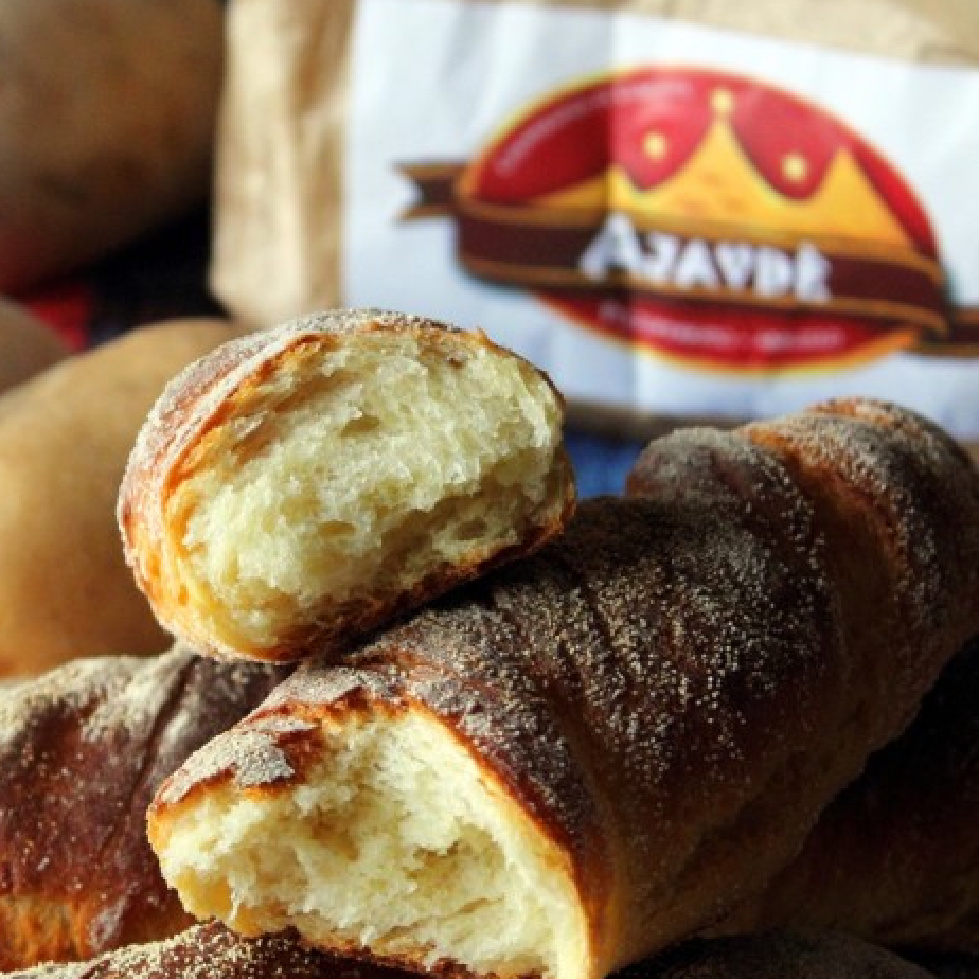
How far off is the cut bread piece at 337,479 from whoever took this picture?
52.0 cm

